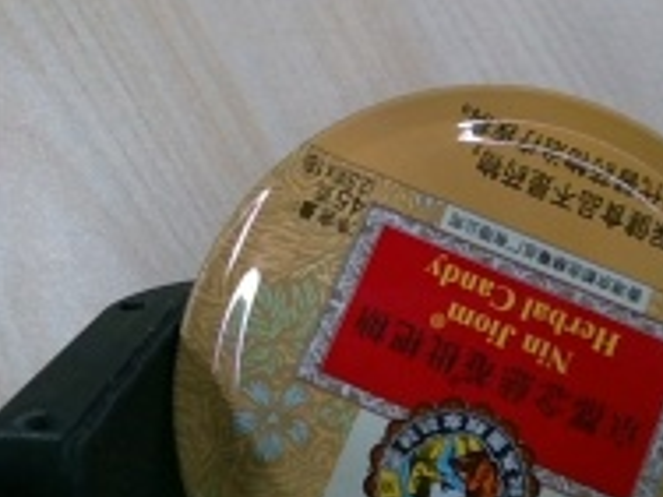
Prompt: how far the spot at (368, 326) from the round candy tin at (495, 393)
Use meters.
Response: Roughly 0.015 meters

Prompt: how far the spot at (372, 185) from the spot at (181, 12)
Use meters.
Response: Roughly 0.068 meters

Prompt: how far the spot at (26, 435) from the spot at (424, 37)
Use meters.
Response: Roughly 0.092 meters

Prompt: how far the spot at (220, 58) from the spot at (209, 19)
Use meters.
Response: Roughly 0.007 meters

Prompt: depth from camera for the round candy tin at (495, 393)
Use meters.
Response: Roughly 0.077 meters

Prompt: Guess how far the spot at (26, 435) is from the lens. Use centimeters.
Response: Roughly 6.4 centimeters

